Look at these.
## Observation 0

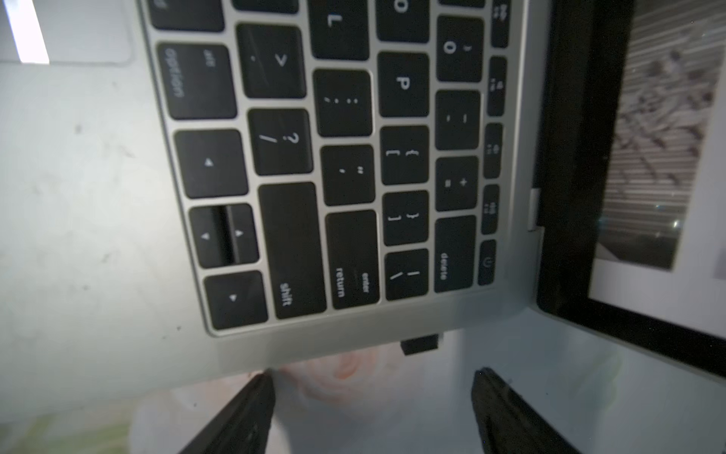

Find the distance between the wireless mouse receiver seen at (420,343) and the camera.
The camera is 10.8 cm from the wireless mouse receiver seen at (420,343).
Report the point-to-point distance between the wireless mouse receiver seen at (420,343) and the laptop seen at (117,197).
Best guess: 11.2 cm.
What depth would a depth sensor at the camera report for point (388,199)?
I'd say 8.4 cm.
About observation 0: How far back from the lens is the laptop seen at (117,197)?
About 7.0 cm.
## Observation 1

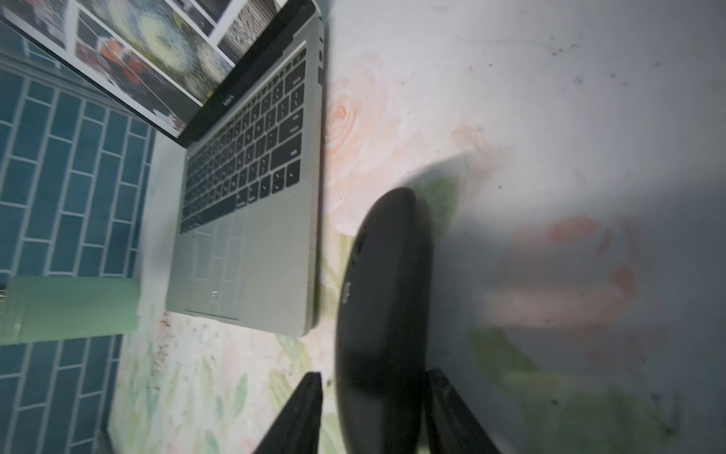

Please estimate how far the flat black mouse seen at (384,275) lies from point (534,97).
Around 8.4 cm, point to point.
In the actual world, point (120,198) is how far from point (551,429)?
About 88.5 cm apart.
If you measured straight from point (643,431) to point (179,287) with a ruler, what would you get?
Best guess: 39.2 cm.
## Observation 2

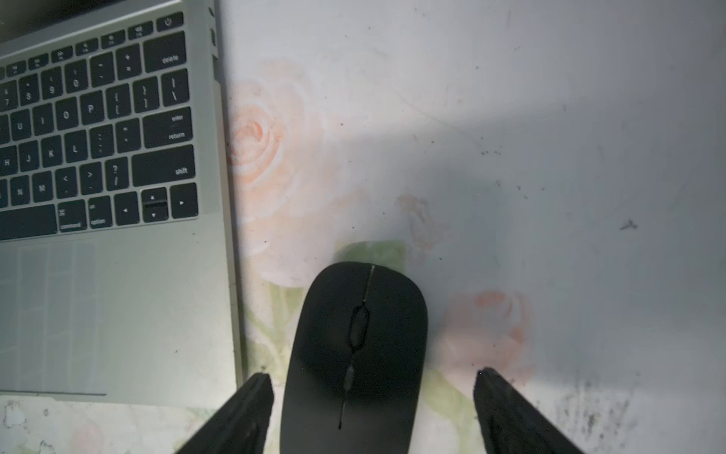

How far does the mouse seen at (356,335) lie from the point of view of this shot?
I'd say 10.6 cm.
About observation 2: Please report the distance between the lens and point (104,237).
Close to 15.3 cm.
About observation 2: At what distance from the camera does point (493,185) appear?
It's 11.4 cm away.
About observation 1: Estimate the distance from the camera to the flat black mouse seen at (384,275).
9.5 cm, roughly.
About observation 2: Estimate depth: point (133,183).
Looks like 14.6 cm.
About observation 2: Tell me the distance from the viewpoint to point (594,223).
Roughly 10.6 cm from the viewpoint.
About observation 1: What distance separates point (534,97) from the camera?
Roughly 9.6 cm.
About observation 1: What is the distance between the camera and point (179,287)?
It's roughly 31.4 cm from the lens.
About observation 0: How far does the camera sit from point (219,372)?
Depth: 8.8 cm.
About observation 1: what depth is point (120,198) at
Looks like 63.6 cm.
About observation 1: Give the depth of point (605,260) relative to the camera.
That's 7.7 cm.
